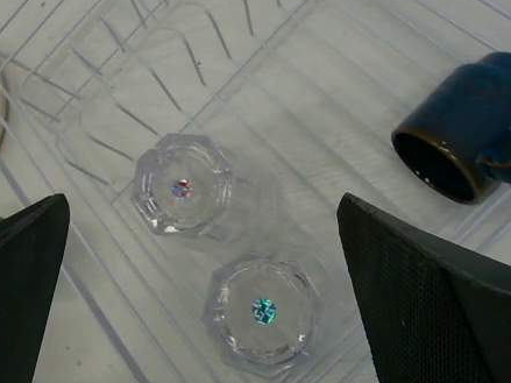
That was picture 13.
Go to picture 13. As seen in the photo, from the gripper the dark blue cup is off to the right.
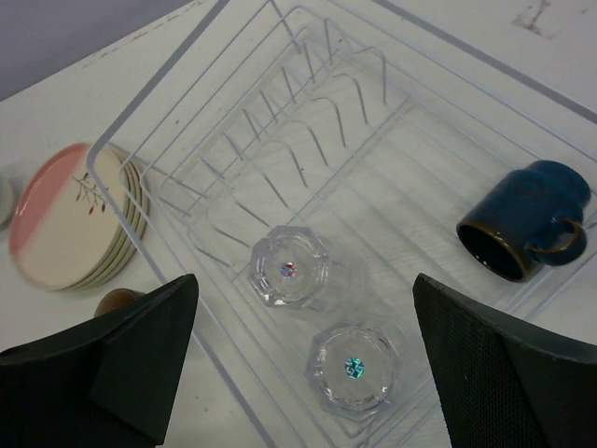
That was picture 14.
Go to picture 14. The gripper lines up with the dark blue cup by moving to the right.
